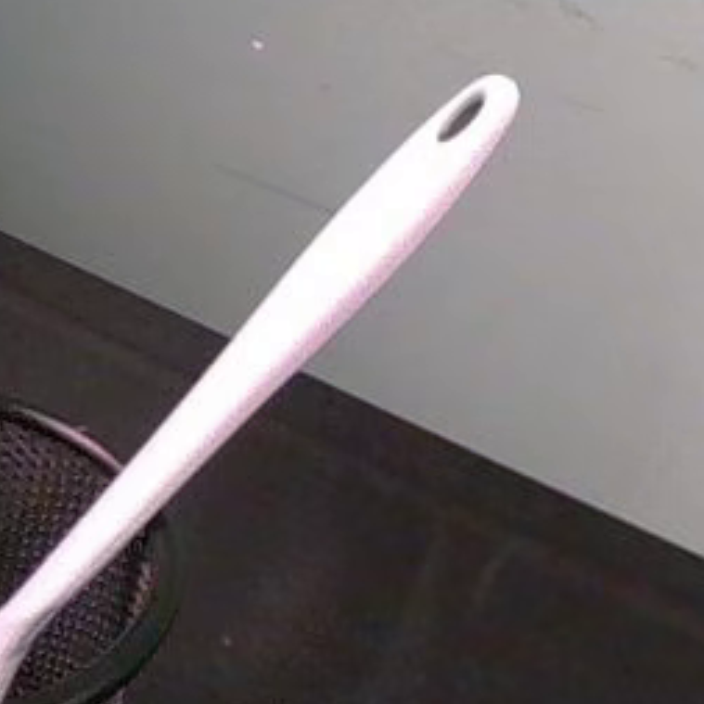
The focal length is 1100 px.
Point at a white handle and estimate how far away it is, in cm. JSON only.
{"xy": [399, 204], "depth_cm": 18.5}
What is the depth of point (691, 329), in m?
0.714
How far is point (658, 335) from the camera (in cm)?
72.2
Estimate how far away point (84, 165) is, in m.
0.810
